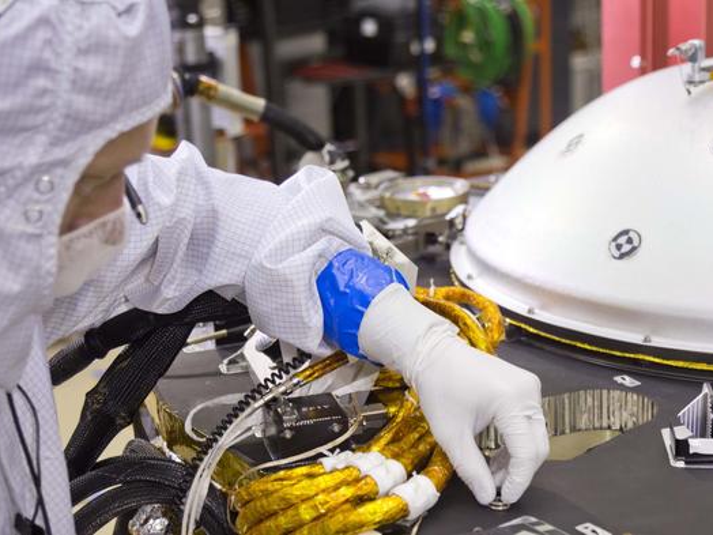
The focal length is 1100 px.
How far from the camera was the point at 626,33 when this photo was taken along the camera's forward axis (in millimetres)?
1925

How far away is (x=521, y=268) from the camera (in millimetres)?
1520

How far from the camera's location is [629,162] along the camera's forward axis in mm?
1481

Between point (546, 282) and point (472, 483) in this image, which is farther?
point (546, 282)

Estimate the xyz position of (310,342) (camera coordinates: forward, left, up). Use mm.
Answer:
(1241, 51, -84)

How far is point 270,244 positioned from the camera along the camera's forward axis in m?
1.25

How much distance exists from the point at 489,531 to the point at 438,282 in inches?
28.7

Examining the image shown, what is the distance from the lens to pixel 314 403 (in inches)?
50.5

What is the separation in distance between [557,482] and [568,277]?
0.37 meters

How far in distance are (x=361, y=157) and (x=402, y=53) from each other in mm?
515

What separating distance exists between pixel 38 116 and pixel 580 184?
0.87m

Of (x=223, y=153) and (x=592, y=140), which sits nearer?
(x=592, y=140)

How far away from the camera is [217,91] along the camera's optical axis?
1.93 m

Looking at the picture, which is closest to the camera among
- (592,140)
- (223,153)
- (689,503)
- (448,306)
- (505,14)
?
(689,503)

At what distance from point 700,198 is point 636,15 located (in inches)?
24.4

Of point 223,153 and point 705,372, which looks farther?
point 223,153

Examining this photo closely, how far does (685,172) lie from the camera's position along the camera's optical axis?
141 cm

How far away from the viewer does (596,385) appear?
1358mm

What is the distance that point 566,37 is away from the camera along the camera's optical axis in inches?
218

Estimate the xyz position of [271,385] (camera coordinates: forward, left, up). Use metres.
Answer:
(1.24, 0.10, -0.13)

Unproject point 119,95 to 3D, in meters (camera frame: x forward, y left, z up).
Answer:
(0.89, 0.19, 0.14)

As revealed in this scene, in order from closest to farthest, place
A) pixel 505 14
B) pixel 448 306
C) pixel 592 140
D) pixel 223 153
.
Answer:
pixel 448 306 < pixel 592 140 < pixel 223 153 < pixel 505 14

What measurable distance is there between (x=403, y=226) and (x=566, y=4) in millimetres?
3906
